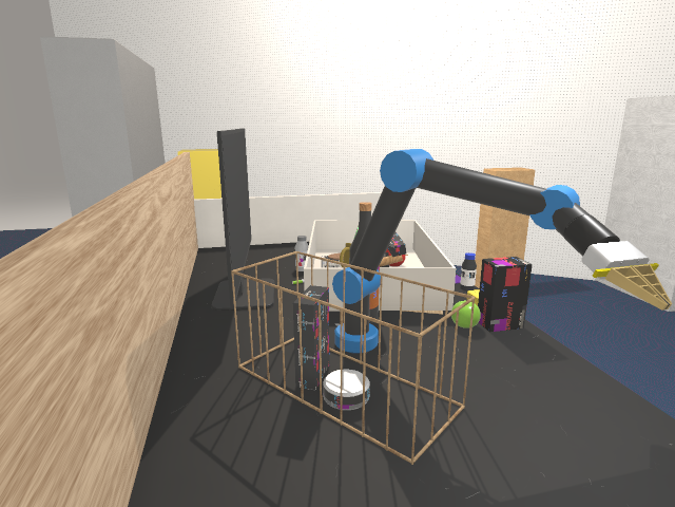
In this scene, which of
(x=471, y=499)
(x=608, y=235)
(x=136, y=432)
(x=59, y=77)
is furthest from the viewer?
(x=59, y=77)

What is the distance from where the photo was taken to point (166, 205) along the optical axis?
104.7 centimetres

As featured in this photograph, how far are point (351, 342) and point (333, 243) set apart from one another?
32.48 inches

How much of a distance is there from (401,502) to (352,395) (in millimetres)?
204

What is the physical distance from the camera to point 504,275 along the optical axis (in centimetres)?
101.7

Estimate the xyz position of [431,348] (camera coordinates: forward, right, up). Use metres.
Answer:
(0.980, 0.213, -0.213)

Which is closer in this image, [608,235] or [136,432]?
[136,432]

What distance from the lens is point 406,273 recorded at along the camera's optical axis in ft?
3.76

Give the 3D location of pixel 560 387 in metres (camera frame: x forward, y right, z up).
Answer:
(0.834, 0.428, -0.256)

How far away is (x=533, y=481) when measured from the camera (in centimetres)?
61.5

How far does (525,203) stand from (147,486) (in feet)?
2.53

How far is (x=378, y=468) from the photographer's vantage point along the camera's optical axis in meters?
0.64

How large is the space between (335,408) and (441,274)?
0.52 metres

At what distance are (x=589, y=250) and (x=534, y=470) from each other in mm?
354

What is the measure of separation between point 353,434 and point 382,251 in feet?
1.17

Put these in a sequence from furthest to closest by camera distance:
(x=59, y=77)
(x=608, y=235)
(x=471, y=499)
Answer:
(x=59, y=77)
(x=608, y=235)
(x=471, y=499)

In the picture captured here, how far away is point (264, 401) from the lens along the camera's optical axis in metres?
0.79

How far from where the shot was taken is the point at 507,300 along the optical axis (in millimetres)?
1039

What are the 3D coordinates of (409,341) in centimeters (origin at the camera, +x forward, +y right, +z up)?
(100.9, 16.8, -20.4)

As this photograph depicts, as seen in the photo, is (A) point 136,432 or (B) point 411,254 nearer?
(A) point 136,432

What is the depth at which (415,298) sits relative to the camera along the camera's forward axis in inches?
45.94

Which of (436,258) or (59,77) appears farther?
(59,77)

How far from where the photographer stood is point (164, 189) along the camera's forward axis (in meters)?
1.03
